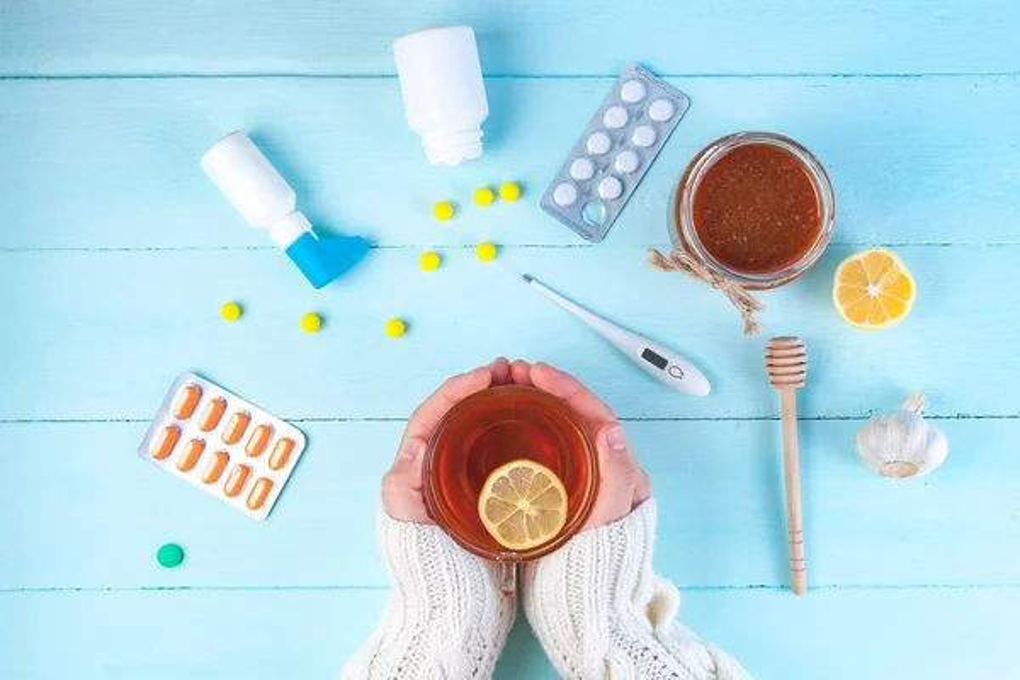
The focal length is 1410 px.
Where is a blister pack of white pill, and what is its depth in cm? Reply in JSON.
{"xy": [614, 153], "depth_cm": 83.0}
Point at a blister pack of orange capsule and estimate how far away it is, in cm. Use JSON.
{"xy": [223, 444], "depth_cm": 83.1}
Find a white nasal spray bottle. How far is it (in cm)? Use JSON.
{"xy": [277, 209], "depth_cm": 80.6}
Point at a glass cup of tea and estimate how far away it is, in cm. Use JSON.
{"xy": [498, 446], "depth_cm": 75.1}
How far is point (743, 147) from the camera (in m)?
0.784
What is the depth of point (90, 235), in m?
0.837
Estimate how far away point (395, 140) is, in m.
0.835
